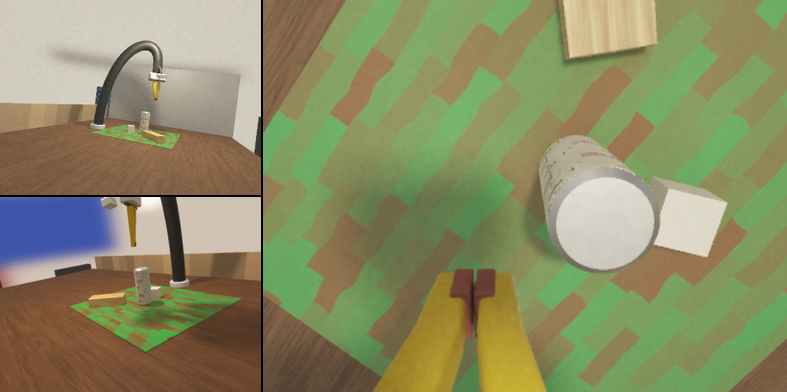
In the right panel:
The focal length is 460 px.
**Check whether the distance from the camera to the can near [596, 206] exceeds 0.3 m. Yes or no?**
No

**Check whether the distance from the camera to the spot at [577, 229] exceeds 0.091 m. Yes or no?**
Yes

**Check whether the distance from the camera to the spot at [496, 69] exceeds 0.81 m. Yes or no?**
No

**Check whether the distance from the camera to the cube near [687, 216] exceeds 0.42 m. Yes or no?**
No

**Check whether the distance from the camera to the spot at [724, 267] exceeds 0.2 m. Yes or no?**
Yes

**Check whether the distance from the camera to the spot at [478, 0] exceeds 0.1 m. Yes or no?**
Yes

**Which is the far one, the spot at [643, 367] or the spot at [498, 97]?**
The spot at [643, 367]

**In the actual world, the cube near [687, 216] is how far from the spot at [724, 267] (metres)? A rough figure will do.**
About 0.08 m

